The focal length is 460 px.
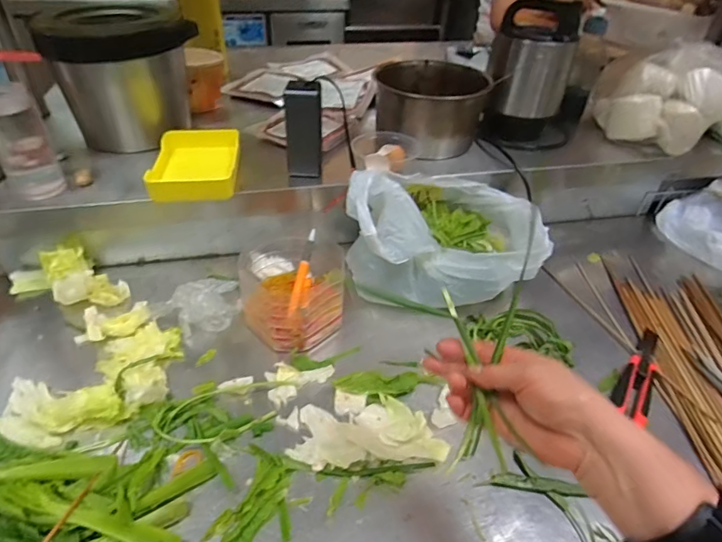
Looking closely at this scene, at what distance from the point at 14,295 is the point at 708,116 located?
1165 millimetres

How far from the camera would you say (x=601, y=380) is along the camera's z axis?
0.621 m

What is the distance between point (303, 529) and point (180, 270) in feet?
1.466

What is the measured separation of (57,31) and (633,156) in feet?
3.272

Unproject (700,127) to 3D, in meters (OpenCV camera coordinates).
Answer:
(0.586, -0.248, 0.818)

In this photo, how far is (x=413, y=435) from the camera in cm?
51.4

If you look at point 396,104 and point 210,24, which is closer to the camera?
point 396,104

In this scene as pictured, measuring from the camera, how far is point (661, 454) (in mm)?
309

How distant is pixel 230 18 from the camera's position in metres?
2.022

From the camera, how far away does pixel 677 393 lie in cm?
60.1

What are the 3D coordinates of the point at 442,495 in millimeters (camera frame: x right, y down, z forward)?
(81, 227, 465)

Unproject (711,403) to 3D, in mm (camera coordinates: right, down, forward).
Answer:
(437, 165, 591)

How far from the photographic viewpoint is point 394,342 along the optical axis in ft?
2.297

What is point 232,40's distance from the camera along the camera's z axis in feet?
6.771

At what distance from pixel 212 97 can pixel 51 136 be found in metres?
0.330

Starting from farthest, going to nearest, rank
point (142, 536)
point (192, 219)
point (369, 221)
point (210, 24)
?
point (210, 24) > point (192, 219) > point (369, 221) > point (142, 536)

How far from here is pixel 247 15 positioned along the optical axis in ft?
6.506

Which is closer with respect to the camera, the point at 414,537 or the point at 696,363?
the point at 414,537

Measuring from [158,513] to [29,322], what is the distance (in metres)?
0.373

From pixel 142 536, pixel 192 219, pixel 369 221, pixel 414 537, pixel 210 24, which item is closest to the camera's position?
pixel 142 536

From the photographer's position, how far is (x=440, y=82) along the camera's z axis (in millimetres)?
853

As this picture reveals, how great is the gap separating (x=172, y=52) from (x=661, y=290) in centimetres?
88.8

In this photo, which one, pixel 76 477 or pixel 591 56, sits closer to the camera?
pixel 76 477
